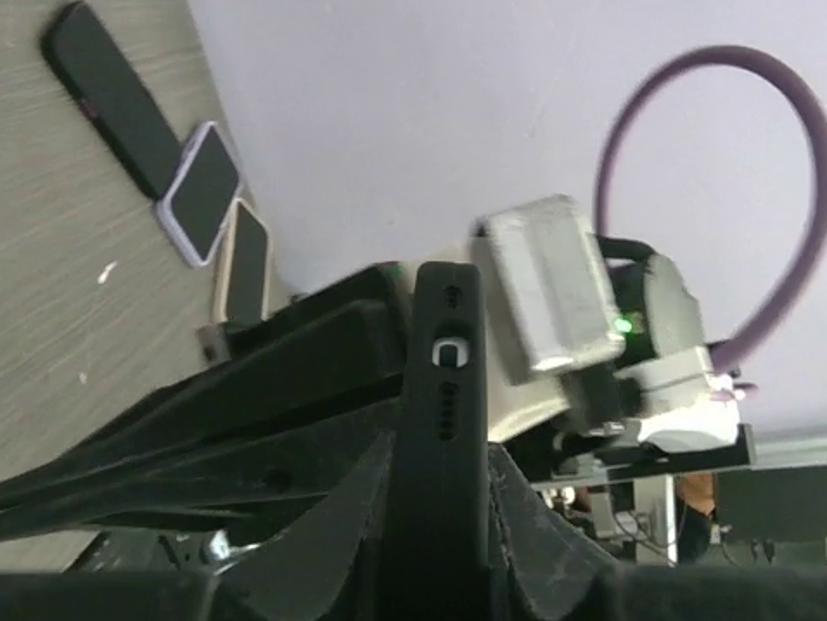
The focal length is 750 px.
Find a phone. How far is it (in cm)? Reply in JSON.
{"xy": [92, 68], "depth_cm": 57.4}
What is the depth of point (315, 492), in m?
0.21
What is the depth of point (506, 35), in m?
0.76
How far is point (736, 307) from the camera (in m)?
0.86
